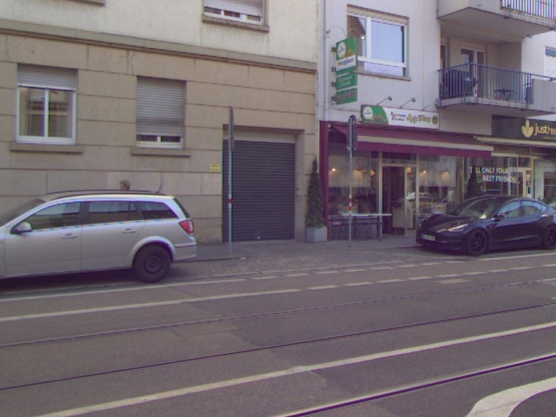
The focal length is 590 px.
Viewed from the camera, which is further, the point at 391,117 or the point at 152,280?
the point at 391,117

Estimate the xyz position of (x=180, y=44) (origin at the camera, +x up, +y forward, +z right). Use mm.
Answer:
(3844, 14614, -2332)

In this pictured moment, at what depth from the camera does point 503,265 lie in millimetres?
11163

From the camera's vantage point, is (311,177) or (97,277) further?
(311,177)

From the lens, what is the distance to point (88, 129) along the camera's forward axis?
13.8 metres

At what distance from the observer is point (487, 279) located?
936 centimetres

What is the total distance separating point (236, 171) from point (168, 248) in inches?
213

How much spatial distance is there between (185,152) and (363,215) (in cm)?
597

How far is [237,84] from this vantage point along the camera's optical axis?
50.4 feet

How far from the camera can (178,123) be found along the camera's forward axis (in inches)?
587

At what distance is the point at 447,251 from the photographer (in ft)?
46.4

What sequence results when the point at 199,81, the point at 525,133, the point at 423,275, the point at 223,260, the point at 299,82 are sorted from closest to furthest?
the point at 423,275
the point at 223,260
the point at 199,81
the point at 299,82
the point at 525,133

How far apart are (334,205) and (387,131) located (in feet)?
8.61

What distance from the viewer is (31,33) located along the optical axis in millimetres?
13232

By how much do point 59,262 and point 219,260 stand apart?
3.48 meters

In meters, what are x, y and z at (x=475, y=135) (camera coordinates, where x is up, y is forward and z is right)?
(2.37, 19.48, 6.70)

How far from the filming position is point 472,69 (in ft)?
69.8

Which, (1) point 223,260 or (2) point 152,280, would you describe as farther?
(1) point 223,260

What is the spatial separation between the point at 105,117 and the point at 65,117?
966 millimetres

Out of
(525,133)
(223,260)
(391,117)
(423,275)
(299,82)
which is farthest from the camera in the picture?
(525,133)

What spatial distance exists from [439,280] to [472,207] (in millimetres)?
6921

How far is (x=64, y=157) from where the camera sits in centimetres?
1364

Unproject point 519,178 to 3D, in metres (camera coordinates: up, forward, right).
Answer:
(1.10, 22.09, 9.33)
